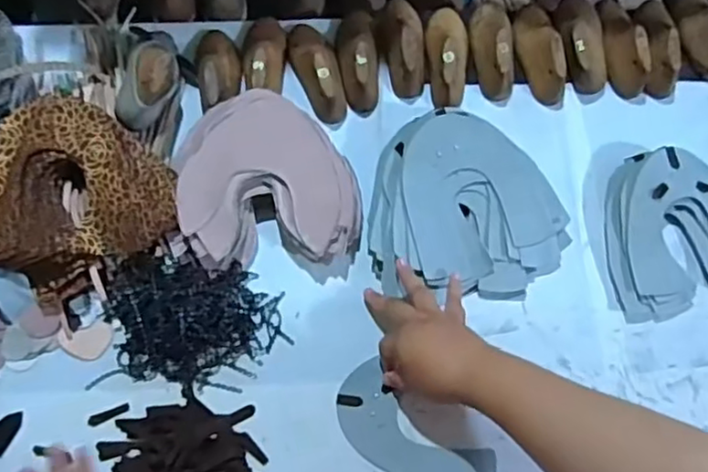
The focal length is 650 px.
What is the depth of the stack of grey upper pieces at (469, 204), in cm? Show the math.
Edges: (367, 219), (569, 219)
Actual span: about 22.1 cm
Span in the image = 569 - 367 = 202 px
Depth = focal length * actual span / span in the image = 650 * 22.1 / 202 = 71.1 cm
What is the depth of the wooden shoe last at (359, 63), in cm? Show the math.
Edges: (351, 12), (366, 116)
Actual span: about 12.6 cm
Span in the image = sqrt((366 - 351)^2 + (116 - 12)^2) = 105 px
Depth = focal length * actual span / span in the image = 650 * 12.6 / 105 = 78.0 cm
